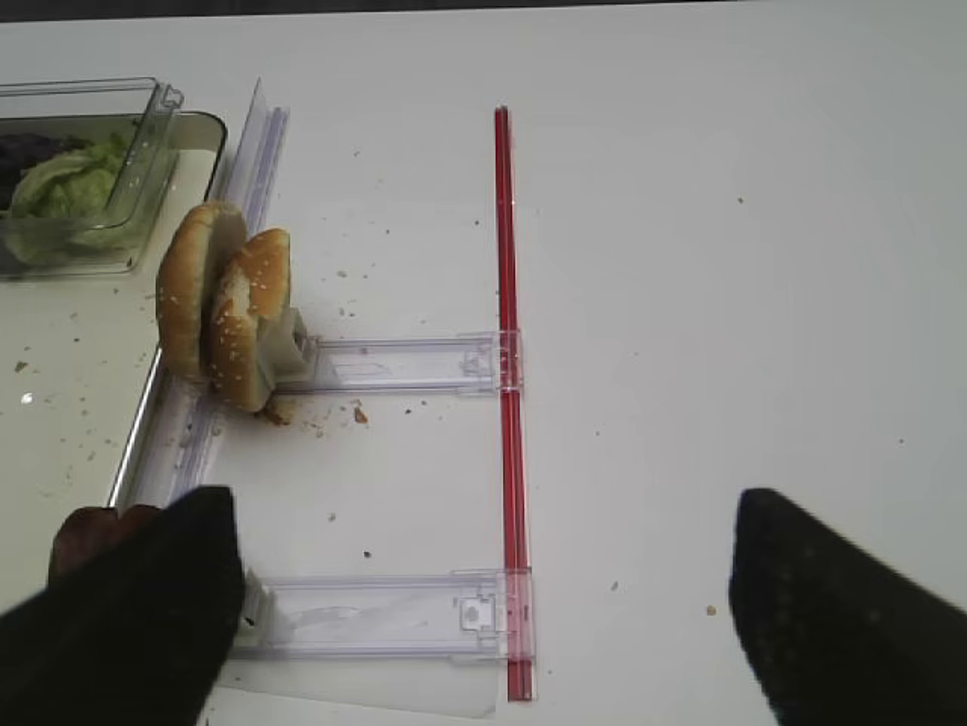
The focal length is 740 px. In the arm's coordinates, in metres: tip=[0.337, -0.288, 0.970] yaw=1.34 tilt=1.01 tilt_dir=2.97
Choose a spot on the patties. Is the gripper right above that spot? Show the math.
Patties: at (91, 533)
Going straight down, the gripper lands: below the picture
Error right in the picture ≈ -0.160 m
Error up in the picture ≈ 0.063 m
Picture right, in the arm's axes = (cos(yaw), sin(yaw)) = (cos(1.34), sin(1.34)) = (0.229, 0.973)
Picture up, in the arm's axes = (-sin(yaw), cos(yaw)) = (-0.973, 0.229)
Move = error right * picture right + error up * picture up = -0.160 * (0.229, 0.973) + 0.063 * (-0.973, 0.229) = (-0.098, -0.141) m
New position = tip + move = (0.337, -0.288) + (-0.098, -0.141) = (0.239, -0.429) m
Distance to move = sqrt((-0.098)^2 + (-0.141)^2) = 0.172 m
Lined up (within 0.02 m)? 0.172 >= 0.02, so no
